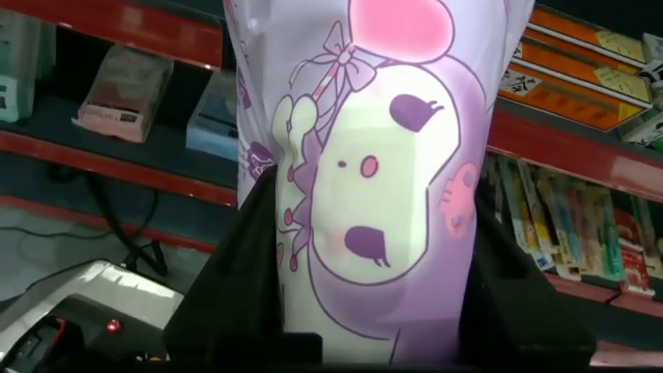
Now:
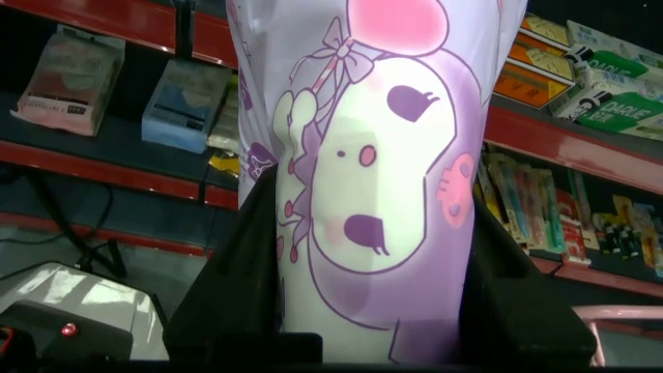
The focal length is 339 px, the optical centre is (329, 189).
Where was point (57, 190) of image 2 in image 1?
[108, 190]
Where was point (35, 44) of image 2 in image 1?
[96, 55]
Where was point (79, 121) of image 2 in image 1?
[130, 129]
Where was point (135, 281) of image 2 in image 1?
[174, 280]
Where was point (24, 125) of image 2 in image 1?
[82, 132]
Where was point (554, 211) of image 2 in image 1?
[612, 234]
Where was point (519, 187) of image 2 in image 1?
[572, 205]
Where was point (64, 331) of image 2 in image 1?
[109, 326]
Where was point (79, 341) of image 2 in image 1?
[121, 337]
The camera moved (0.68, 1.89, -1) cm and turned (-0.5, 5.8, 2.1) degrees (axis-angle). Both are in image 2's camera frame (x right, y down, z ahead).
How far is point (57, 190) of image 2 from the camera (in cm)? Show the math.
In image 1: (108, 190)
Lens distortion: small
Corrected for the turn = (108, 190) rotated by (0.5, -5.8, -2.1) degrees = (56, 196)
Parallax in y = 196 - 190 = 6 px, too small to triangulate
Estimated depth ≈ 94.7 cm
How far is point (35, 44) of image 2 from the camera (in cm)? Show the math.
In image 1: (96, 55)
Lens distortion: small
Corrected for the turn = (96, 55) rotated by (0.5, -5.8, -2.1) degrees = (35, 51)
Parallax in y = 51 - 44 = 7 px, too small to triangulate
Estimated depth ≈ 65.3 cm
